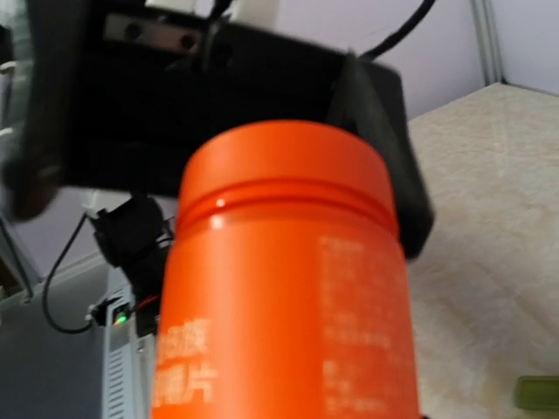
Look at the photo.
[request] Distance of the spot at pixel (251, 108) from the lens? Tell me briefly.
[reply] Looks like 156 mm.
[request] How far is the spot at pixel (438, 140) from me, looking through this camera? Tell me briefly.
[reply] About 729 mm.
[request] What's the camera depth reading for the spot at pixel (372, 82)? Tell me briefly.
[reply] 140 mm.
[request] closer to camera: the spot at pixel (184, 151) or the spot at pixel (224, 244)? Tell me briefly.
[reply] The spot at pixel (224, 244), I think.
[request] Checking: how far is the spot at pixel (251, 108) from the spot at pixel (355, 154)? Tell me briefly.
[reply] Around 78 mm, point to point.
